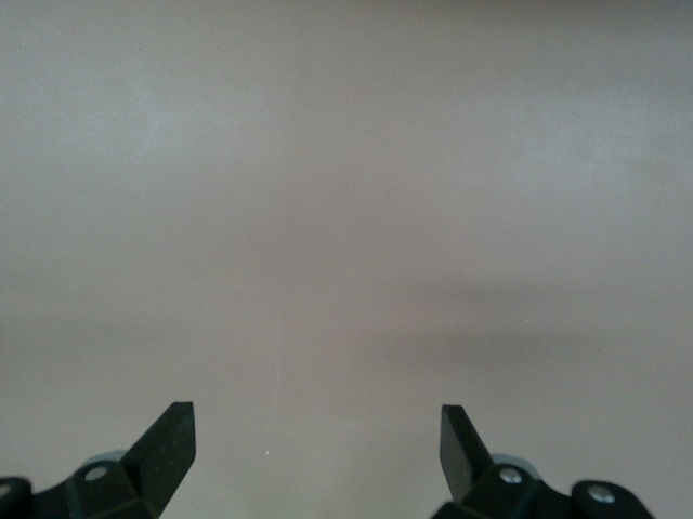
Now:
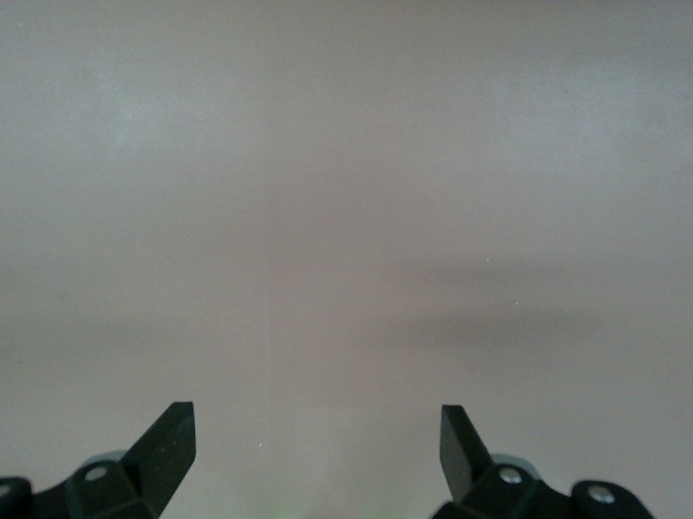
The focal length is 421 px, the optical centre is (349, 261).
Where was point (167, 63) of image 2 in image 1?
[196, 74]
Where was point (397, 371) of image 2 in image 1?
[406, 383]
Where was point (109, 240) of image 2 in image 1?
[130, 243]
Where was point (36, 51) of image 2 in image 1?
[71, 59]
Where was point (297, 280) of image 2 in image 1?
[311, 289]
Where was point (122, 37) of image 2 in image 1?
[155, 48]
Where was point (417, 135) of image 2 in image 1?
[434, 153]
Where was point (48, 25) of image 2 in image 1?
[84, 35]
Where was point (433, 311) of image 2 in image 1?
[443, 325]
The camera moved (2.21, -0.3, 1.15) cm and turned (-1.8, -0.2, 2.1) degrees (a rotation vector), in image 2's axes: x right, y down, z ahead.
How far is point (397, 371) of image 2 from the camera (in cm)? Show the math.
Same point in image 1: (406, 383)
Lens distortion: small
Without the rotation = (406, 383) rotated by (1.8, 0.2, -2.1) degrees = (411, 367)
Parallax in x = 411 − 397 = 14 px
Pixels from centre = 411 − 349 = 62 px
Depth = (focal length × move right − pixels from centre × move ahead) ÷ parallax = (421 × 2.21 − 62 × 1.15) ÷ 14 = (930.41 − 71.3) ÷ 14 = 859.11 ÷ 14 = 61.4 cm
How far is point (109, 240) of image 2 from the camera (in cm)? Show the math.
Same point in image 1: (130, 243)
Lens distortion: small
Without the rotation = (130, 243) rotated by (1.8, 0.2, -2.1) degrees = (131, 238)
Parallax in x = 131 − 109 = 22 px
Pixels from centre = 131 − 349 = -218 px
Depth = (focal length × move right − pixels from centre × move ahead) ÷ parallax = (421 × 2.21 − (-218) × 1.15) ÷ 22 = (930.41 − (-250.7)) ÷ 22 = 1181.11 ÷ 22 = 53.7 cm
